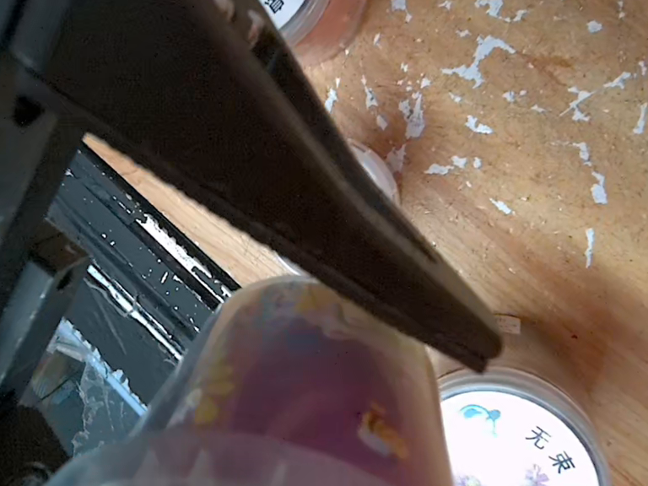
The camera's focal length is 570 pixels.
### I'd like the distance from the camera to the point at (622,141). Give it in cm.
Approximately 29.9 cm.

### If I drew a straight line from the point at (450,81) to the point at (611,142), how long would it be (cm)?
8.2 cm or so.

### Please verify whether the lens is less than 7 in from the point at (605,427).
No.

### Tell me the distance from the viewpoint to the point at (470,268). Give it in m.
Its depth is about 0.331 m.

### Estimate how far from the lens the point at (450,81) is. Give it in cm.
31.5 cm from the camera.

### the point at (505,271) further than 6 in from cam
Yes.

